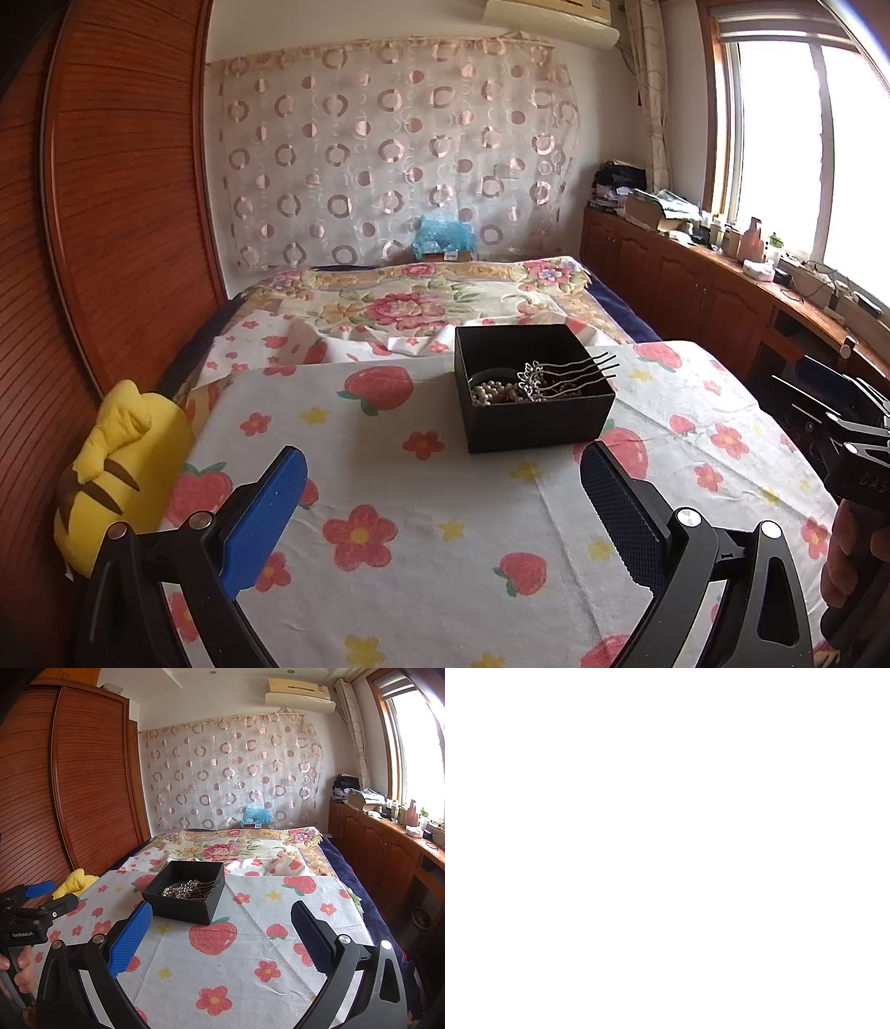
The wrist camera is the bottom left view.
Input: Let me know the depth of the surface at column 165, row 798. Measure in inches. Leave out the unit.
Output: 85.7
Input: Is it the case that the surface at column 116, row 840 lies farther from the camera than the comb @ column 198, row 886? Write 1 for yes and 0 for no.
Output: 1
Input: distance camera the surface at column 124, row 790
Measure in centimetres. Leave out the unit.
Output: 114.1
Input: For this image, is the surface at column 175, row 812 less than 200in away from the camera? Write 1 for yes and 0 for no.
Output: 1
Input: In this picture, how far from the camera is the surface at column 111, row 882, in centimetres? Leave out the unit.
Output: 42.8
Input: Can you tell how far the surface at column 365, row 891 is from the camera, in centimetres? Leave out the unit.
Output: 63.2
